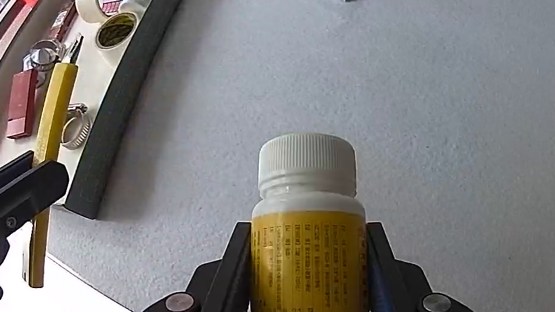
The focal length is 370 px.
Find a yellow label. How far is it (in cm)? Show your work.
Position in the image: (309, 238)
Edges: (251, 274), (366, 272)
Span in the image = √((366 − 251)² + (274 − 272)²) = 115 px
Real span ≈ 3.1 cm
Depth = focal length × real span / span in the image = 370 × 3.1 / 115 = 10.0 cm
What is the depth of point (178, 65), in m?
0.297
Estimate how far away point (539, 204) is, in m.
0.204
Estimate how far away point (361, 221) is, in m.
0.101
